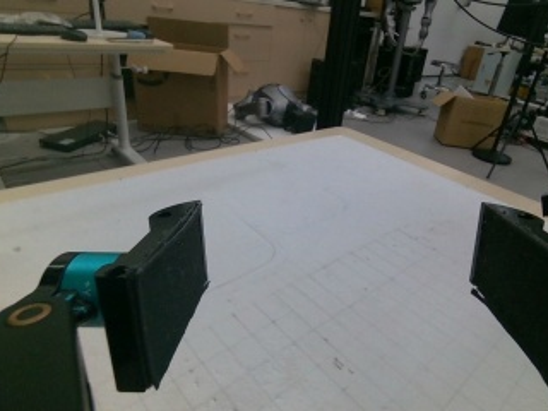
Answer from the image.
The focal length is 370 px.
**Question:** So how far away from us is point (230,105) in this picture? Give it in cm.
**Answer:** Approximately 284.5 centimeters.

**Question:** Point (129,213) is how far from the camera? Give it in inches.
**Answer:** Depth: 15.6 inches.

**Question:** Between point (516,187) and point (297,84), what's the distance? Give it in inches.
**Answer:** I get 76.5 inches.

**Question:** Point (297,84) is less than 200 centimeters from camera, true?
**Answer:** no

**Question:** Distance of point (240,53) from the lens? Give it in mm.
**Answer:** 2808 millimeters or so.

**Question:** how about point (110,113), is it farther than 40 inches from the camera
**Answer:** yes

